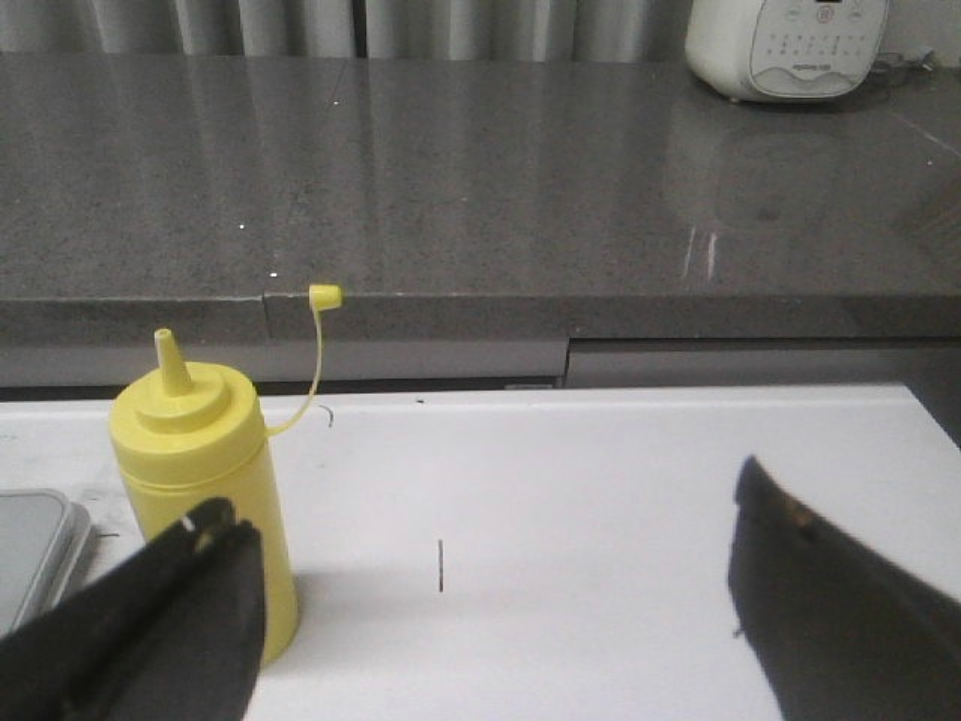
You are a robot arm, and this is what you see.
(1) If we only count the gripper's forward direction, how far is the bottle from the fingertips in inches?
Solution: Around 6.8 inches forward.
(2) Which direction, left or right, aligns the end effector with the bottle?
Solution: Left for the bottle.
